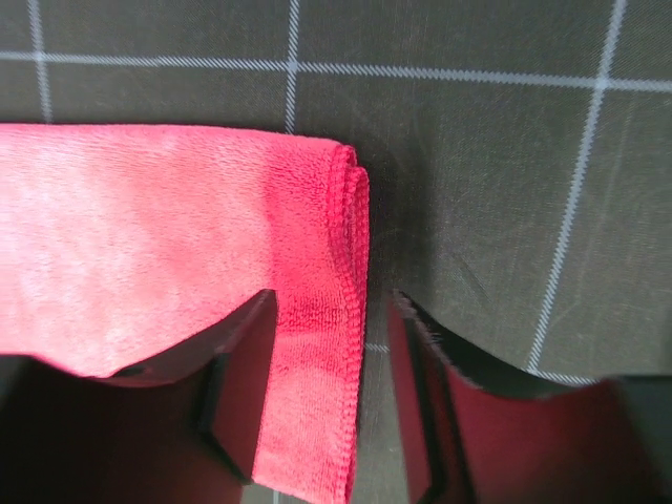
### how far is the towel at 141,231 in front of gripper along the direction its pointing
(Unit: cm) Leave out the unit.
2.7

